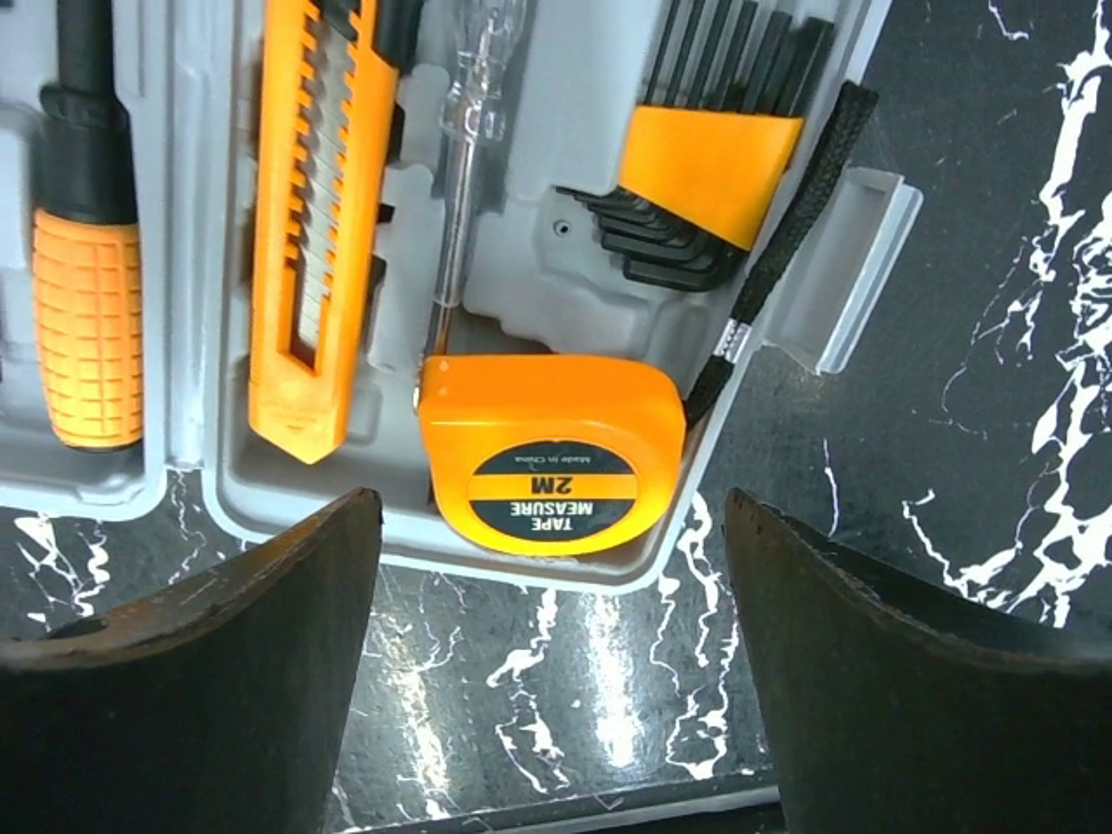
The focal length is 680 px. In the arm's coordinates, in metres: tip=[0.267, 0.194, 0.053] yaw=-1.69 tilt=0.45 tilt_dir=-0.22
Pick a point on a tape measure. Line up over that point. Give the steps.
Tape measure: pixel (553, 450)
Going straight down, the gripper lands at: (552, 487)
Error right in the picture ≈ 0.000 m
Error up in the picture ≈ 0.010 m
Picture right, in the arm's axes = (cos(yaw), sin(yaw)) = (cos(-1.69), sin(-1.69)) = (-0.119, -0.993)
Picture up, in the arm's axes = (-sin(yaw), cos(yaw)) = (0.993, -0.119)
Move = error right * picture right + error up * picture up = 0.000 * (-0.119, -0.993) + 0.010 * (0.993, -0.119) = (0.010, -0.001) m
New position = tip + move = (0.267, 0.194) + (0.010, -0.001) = (0.277, 0.193) m
Distance to move = sqrt(0.010^2 + (-0.001)^2) = 0.010 m
Lined up before moving (within 0.02 m)? 0.010 < 0.02, so yes
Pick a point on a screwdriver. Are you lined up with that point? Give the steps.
Screwdriver: pixel (87, 218)
Going straight down, the gripper lands at: (552, 487)
Error right in the picture ≈ -0.093 m
Error up in the picture ≈ 0.061 m
Picture right, in the arm's axes = (cos(yaw), sin(yaw)) = (cos(-1.69), sin(-1.69)) = (-0.119, -0.993)
Picture up, in the arm's axes = (-sin(yaw), cos(yaw)) = (0.993, -0.119)
Move = error right * picture right + error up * picture up = -0.093 * (-0.119, -0.993) + 0.061 * (0.993, -0.119) = (0.072, 0.085) m
New position = tip + move = (0.267, 0.194) + (0.072, 0.085) = (0.339, 0.279) m
Distance to move = sqrt(0.072^2 + 0.085^2) = 0.111 m
Lined up (within 0.02 m)? 0.111 >= 0.02, so no
